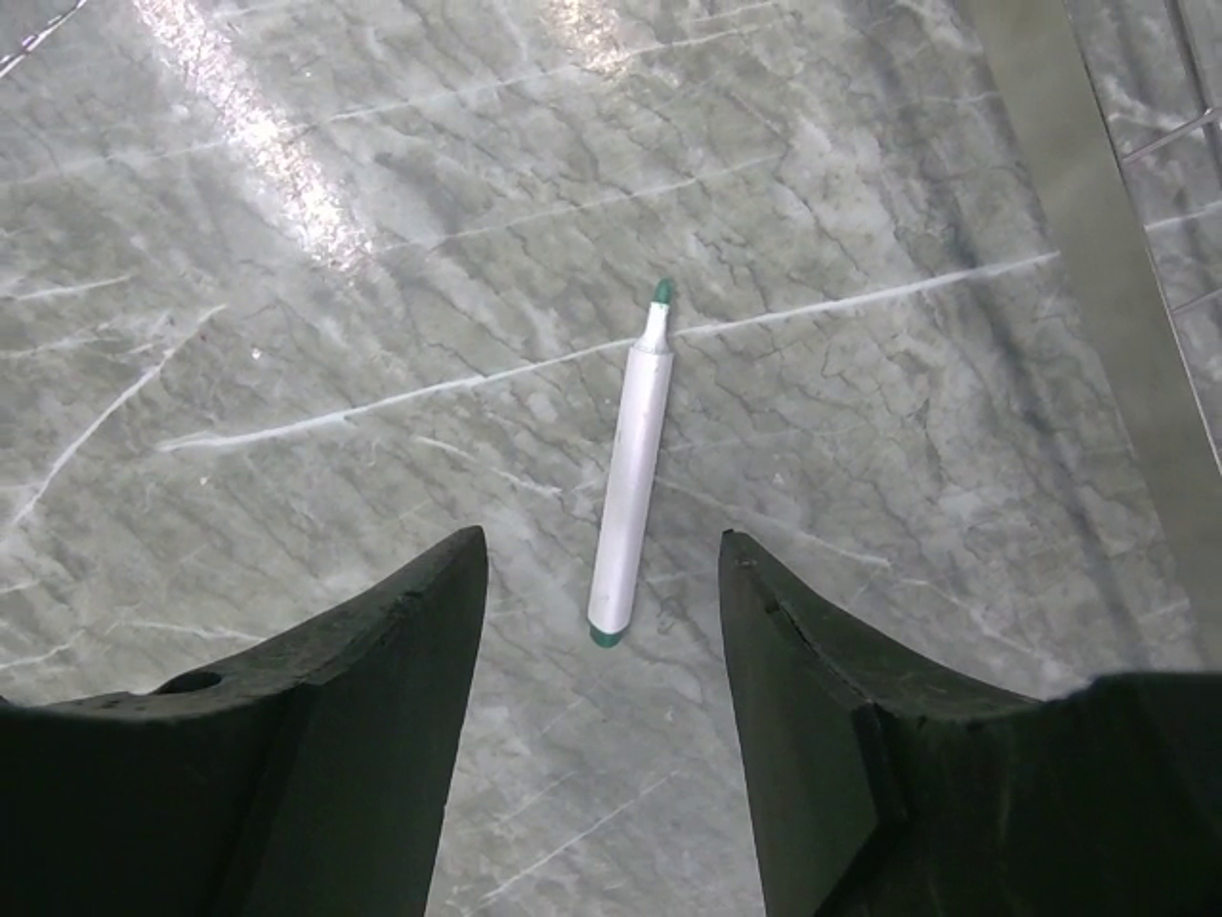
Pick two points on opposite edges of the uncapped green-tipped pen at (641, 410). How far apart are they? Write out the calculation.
True size ≈ 10.9 cm
Edge pixels: (603, 644), (663, 282)
Size in pixels = √((663 − 603)² + (644 − 282)²) = 367 px
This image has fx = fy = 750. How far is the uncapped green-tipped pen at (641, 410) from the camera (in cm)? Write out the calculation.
Depth = focal length × true size / size in pixels = 750 × 10.9 / 367 = 22.3 cm
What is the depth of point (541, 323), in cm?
21.4
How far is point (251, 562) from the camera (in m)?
0.233
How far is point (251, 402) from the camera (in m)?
0.219
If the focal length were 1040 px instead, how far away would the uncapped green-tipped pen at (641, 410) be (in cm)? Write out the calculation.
Depth = focal length × true size / size in pixels = 1040 × 10.9 / 367 = 30.9 cm
